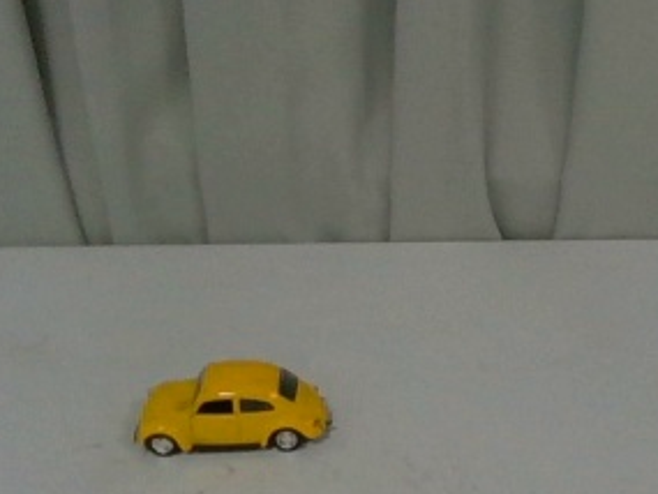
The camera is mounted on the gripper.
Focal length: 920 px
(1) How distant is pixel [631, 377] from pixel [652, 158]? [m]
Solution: The distance is about 0.159 m.
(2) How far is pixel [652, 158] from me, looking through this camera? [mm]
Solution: About 622 mm from the camera.
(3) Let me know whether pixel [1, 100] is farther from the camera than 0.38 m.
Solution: Yes.
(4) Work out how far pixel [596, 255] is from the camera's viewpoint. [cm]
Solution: The depth is 69.7 cm.
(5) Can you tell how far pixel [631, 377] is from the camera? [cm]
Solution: I'd say 56.0 cm.
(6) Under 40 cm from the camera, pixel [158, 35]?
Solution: No.
